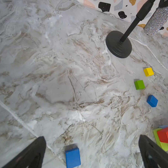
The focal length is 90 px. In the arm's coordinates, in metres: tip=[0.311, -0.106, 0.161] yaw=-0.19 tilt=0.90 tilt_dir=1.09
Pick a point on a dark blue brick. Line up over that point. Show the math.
Dark blue brick: at (73, 157)
Where the gripper would land: (70, 135)
Gap right in the image ≈ 0.008 m
Gap up in the image ≈ -0.039 m
Image right, in the arm's axes = (cos(yaw), sin(yaw)) = (cos(-0.19), sin(-0.19)) = (0.982, -0.189)
Image up, in the arm's axes = (-sin(yaw), cos(yaw)) = (0.189, 0.982)
Move = gap right * image right + gap up * image up = 0.008 * (0.982, -0.189) + (-0.039) * (0.189, 0.982) = (0.000, -0.040) m
Goal = tip + move = (0.311, -0.106) + (0.000, -0.040) = (0.311, -0.146) m
Length of the move = sqrt(0.000^2 + (-0.040)^2) = 0.040 m
Lined up to begin with (within 0.02 m)? 0.040 >= 0.02, so no
